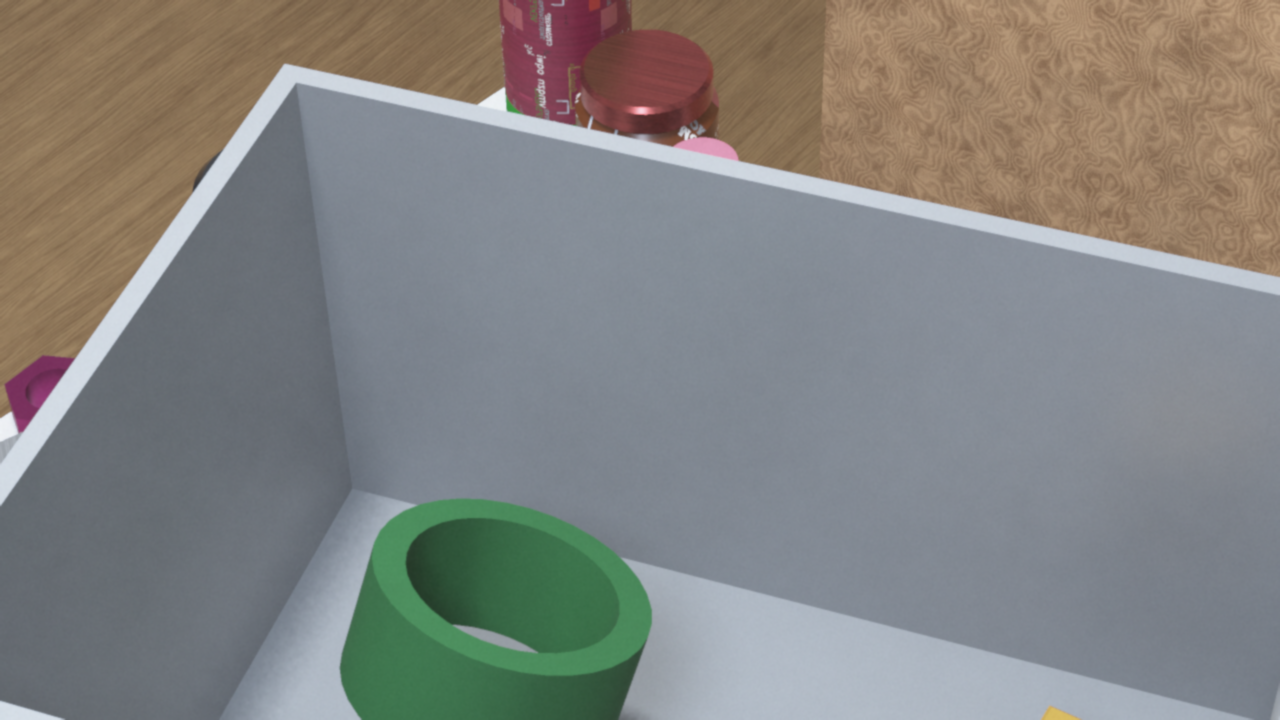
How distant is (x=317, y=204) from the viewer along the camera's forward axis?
0.994 meters

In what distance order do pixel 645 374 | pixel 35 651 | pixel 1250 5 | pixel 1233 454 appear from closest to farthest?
1. pixel 35 651
2. pixel 1233 454
3. pixel 645 374
4. pixel 1250 5

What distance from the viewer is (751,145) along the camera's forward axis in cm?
247.3

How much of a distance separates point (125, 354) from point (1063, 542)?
35.2cm

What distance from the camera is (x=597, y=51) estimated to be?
1156 mm

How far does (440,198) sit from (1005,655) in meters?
0.287

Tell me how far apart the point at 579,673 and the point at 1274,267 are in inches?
26.19

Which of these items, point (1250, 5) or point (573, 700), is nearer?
point (573, 700)

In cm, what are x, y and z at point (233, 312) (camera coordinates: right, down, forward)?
(-14.5, -1.7, 94.7)

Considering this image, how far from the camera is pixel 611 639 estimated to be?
2.936ft

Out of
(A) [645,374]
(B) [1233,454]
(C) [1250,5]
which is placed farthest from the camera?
(C) [1250,5]

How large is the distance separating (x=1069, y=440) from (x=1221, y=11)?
46.0 centimetres

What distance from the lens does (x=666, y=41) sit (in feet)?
3.806

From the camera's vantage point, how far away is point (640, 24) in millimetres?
2607

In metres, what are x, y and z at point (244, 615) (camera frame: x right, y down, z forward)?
(-0.153, 0.099, 1.023)

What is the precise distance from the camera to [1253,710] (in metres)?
1.010

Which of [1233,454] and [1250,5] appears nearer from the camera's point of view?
[1233,454]

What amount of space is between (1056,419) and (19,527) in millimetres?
362

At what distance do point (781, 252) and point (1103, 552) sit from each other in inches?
6.71

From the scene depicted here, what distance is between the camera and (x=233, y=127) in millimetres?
2505

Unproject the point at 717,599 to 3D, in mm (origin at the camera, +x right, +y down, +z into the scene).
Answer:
(31, 96, 1061)

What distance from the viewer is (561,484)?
3.472 feet
